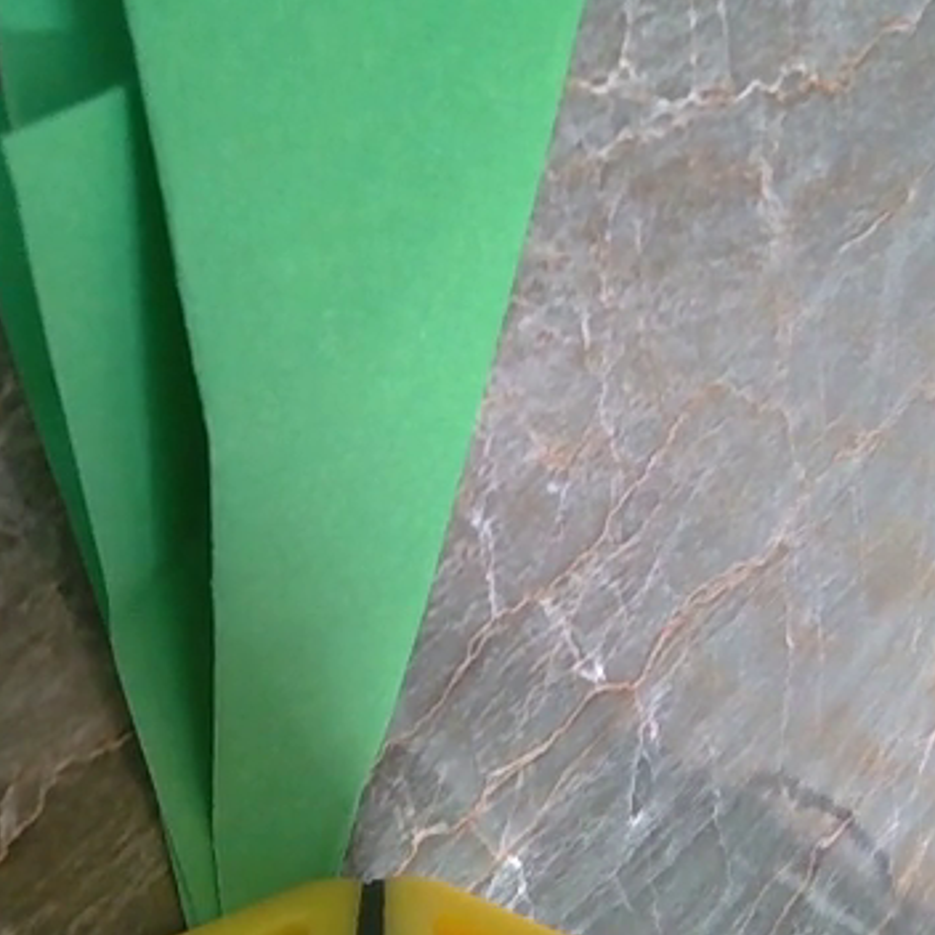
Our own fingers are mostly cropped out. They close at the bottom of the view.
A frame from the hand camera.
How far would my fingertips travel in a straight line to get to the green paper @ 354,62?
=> It's 71 mm.
